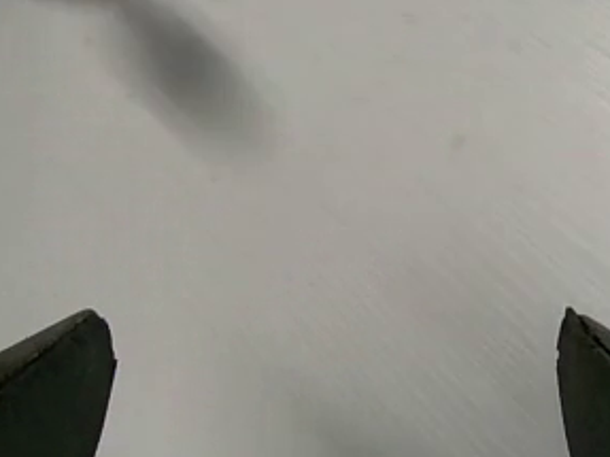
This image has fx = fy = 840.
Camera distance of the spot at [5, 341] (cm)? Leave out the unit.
37.5

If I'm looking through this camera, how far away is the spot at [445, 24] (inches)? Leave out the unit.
11.4

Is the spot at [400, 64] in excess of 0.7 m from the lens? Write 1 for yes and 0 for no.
0

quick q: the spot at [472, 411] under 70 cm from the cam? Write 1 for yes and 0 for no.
1

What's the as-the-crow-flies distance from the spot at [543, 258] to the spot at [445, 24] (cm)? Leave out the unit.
8.9

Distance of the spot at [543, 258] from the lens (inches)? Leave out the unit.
10.6

